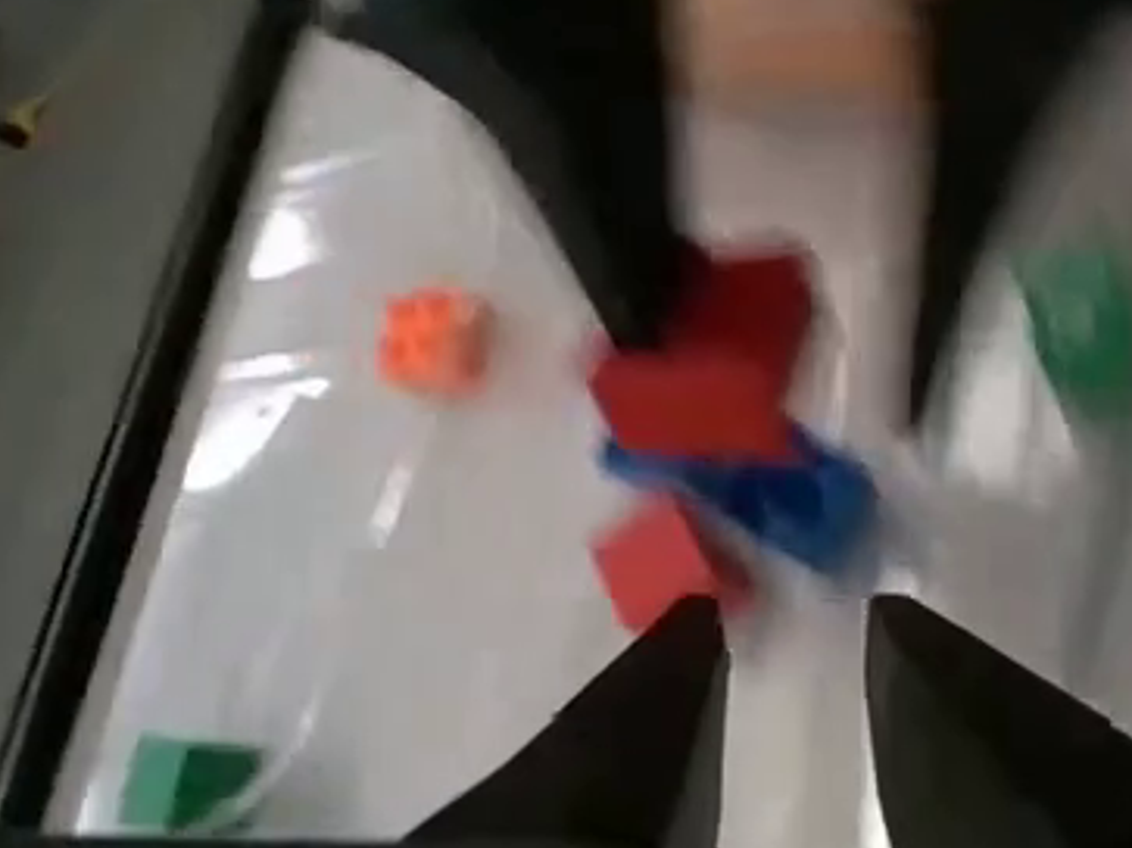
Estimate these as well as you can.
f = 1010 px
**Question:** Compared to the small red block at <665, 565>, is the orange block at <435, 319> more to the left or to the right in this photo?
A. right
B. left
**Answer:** B. left

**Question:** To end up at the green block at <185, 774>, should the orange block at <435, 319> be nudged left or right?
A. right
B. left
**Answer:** B. left

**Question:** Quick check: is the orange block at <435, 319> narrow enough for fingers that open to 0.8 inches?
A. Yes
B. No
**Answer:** B. No

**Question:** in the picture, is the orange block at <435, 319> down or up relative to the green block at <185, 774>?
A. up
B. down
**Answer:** A. up

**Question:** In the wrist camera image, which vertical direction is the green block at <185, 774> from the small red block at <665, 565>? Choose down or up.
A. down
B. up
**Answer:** A. down

